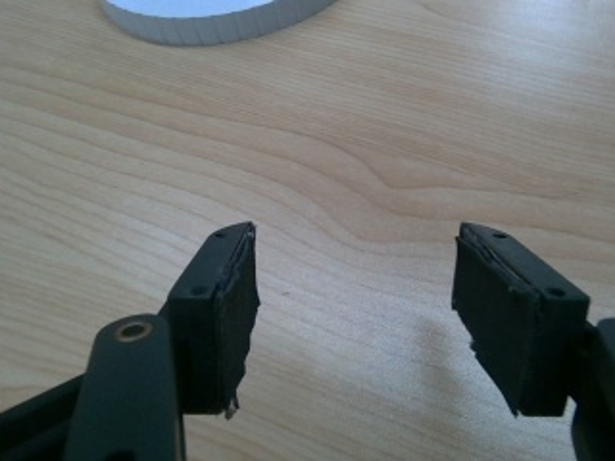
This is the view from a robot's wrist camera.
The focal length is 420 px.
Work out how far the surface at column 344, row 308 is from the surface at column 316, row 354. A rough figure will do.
2 centimetres
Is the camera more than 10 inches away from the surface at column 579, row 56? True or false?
false
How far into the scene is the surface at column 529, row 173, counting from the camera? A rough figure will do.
15 centimetres
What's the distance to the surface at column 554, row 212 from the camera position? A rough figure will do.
14 centimetres
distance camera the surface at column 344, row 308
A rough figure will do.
14 centimetres
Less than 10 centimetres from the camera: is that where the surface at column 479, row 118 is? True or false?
false
